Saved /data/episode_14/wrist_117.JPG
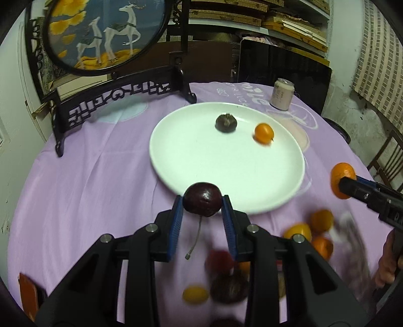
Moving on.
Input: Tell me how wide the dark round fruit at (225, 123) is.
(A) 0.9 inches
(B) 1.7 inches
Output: B
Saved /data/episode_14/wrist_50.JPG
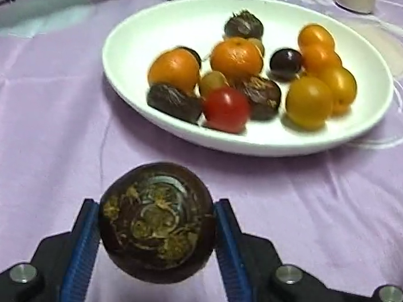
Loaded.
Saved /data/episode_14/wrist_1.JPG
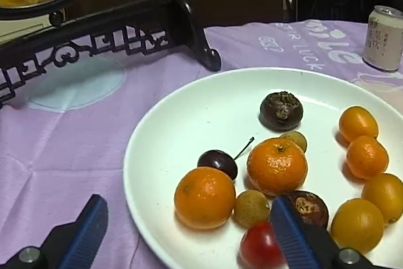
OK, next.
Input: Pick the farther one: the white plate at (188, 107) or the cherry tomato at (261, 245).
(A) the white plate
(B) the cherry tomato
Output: A
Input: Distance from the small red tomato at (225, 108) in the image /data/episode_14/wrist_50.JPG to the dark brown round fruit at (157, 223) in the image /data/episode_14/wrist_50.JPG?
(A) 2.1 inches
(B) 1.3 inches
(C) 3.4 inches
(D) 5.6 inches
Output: D
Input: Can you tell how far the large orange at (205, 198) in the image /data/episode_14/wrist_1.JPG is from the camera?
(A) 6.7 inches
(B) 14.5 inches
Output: A
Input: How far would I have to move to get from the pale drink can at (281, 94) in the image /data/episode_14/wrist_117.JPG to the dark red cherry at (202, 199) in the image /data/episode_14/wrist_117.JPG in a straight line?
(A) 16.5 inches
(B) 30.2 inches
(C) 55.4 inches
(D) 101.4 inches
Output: A
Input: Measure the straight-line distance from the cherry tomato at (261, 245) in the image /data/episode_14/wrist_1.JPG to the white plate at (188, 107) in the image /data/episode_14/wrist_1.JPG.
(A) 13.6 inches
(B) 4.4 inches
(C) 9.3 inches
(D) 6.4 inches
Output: D
